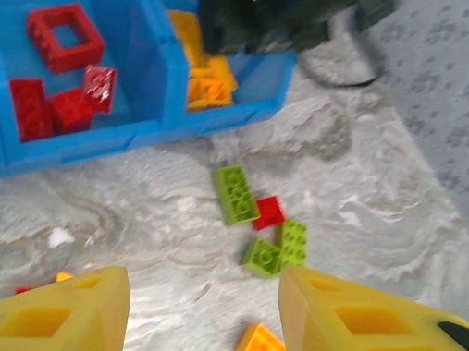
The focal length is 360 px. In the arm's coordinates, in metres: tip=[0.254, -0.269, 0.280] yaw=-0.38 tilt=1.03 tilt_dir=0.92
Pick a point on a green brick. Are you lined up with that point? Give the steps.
Green brick: at (235, 194)
Going straight down, the gripper lands at: (76, 337)
Offset right in the picture: about 0.148 m
Offset up in the picture: about 0.147 m
Picture right, in the arm's axes = (cos(yaw), sin(yaw)) = (cos(-0.38), sin(-0.38)) = (0.929, -0.371)
Picture up, in the arm's axes = (-sin(yaw), cos(yaw)) = (0.371, 0.929)
Move = offset right * picture right + offset up * picture up = 0.148 * (0.929, -0.371) + 0.147 * (0.371, 0.929) = (0.192, 0.082) m
New position = tip + move = (0.254, -0.269) + (0.192, 0.082) = (0.446, -0.187) m
Length of the move = sqrt(0.192^2 + 0.082^2) = 0.209 m
Lined up (within 0.02 m)? 0.209 >= 0.02, so no
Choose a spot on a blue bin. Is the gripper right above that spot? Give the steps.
Blue bin: at (134, 127)
Going straight down, the gripper lands at: (76, 337)
Offset right in the picture: about 0.018 m
Offset up in the picture: about 0.178 m
Picture right, in the arm's axes = (cos(yaw), sin(yaw)) = (cos(-0.38), sin(-0.38)) = (0.929, -0.371)
Picture up, in the arm's axes = (-sin(yaw), cos(yaw)) = (0.371, 0.929)
Move = offset right * picture right + offset up * picture up = 0.018 * (0.929, -0.371) + 0.178 * (0.371, 0.929) = (0.083, 0.159) m
New position = tip + move = (0.254, -0.269) + (0.083, 0.159) = (0.337, -0.110) m
Length of the move = sqrt(0.083^2 + 0.159^2) = 0.179 m
Lined up (within 0.02 m)? 0.179 >= 0.02, so no
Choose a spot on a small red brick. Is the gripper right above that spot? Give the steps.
Small red brick: at (270, 212)
Going straight down, the gripper lands at: (76, 337)
Offset right in the picture: about 0.189 m
Offset up in the picture: about 0.129 m
Picture right, in the arm's axes = (cos(yaw), sin(yaw)) = (cos(-0.38), sin(-0.38)) = (0.929, -0.371)
Picture up, in the arm's axes = (-sin(yaw), cos(yaw)) = (0.371, 0.929)
Move = offset right * picture right + offset up * picture up = 0.189 * (0.929, -0.371) + 0.129 * (0.371, 0.929) = (0.223, 0.050) m
New position = tip + move = (0.254, -0.269) + (0.223, 0.050) = (0.477, -0.219) m
Length of the move = sqrt(0.223^2 + 0.050^2) = 0.229 m
Lined up (within 0.02 m)? 0.229 >= 0.02, so no
